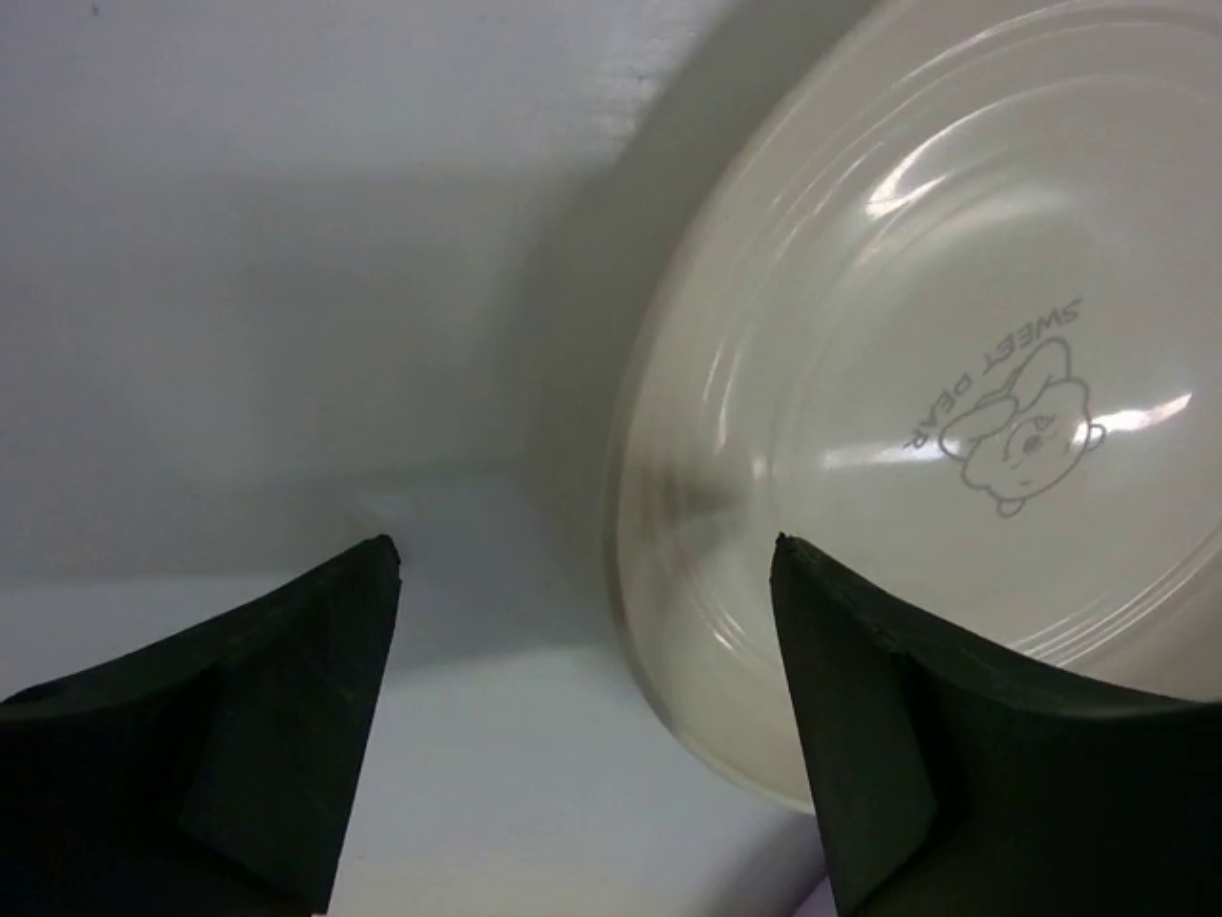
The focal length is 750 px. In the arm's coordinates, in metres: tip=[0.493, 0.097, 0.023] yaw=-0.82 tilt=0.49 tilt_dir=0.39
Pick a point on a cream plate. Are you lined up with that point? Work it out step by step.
Cream plate: at (927, 352)
Where the gripper would land: (579, 536)
Gap right in the image ≈ 0.071 m
Gap up in the image ≈ 0.036 m
Image right, in the arm's axes = (cos(yaw), sin(yaw)) = (cos(-0.82), sin(-0.82)) = (0.682, -0.731)
Image up, in the arm's axes = (-sin(yaw), cos(yaw)) = (0.731, 0.682)
Move = gap right × image right + gap up × image up = 0.071 × (0.682, -0.731) + 0.036 × (0.731, 0.682) = (0.075, -0.027) m
Target = tip + move = (0.493, 0.097) + (0.075, -0.027) = (0.568, 0.070) m
Length of the move = √(0.075² + (-0.027)²) = 0.080 m
Lined up (within 0.02 m)? 0.080 ≥ 0.02, so no
